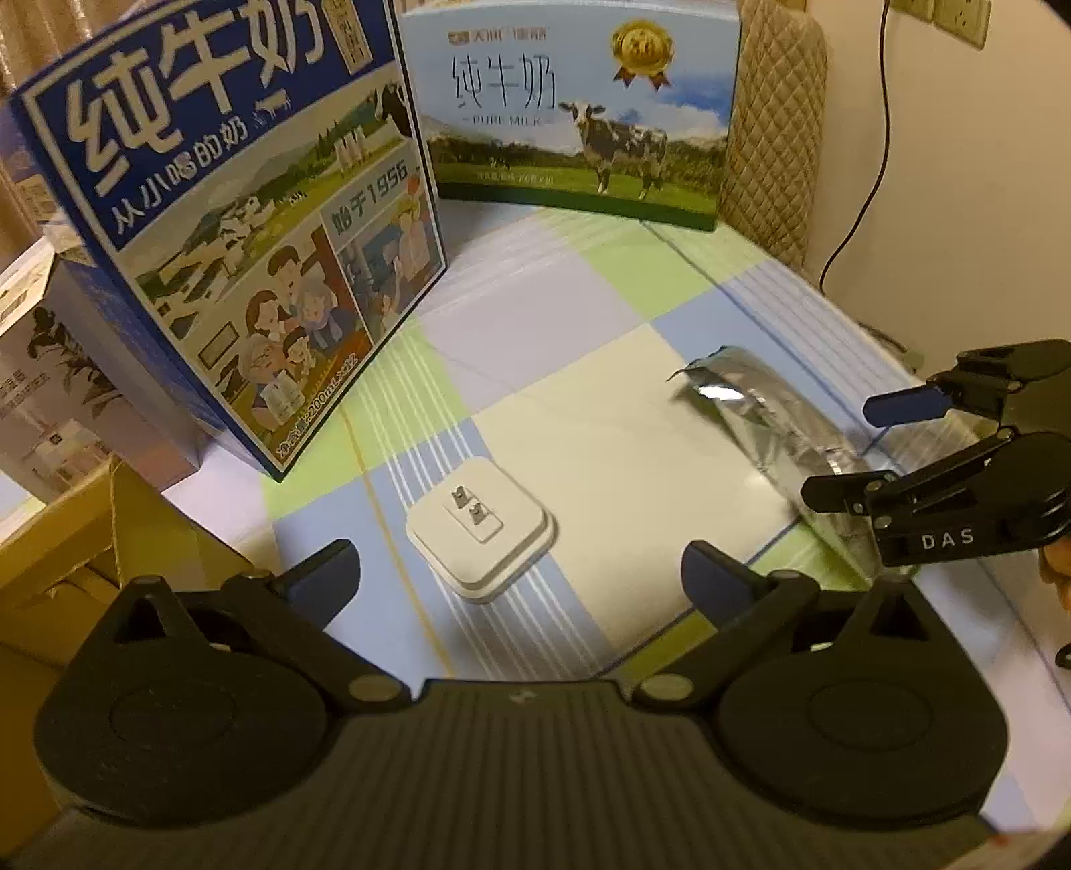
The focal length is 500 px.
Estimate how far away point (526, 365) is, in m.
0.337
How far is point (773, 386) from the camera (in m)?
0.250
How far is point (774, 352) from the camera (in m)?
0.326
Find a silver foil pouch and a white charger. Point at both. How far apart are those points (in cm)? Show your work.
Silver foil pouch: pixel (782, 433), depth ≈ 23.7 cm
White charger: pixel (477, 527), depth ≈ 24.1 cm
Gap in the image plane ≈ 16.5 cm
Depth gap = 24.1 − 23.7 = 0.4 cm
Straight-line distance = √(gap in the image plane² + depth gap²) = √(16.5² + 0.4²) = 16.5 cm
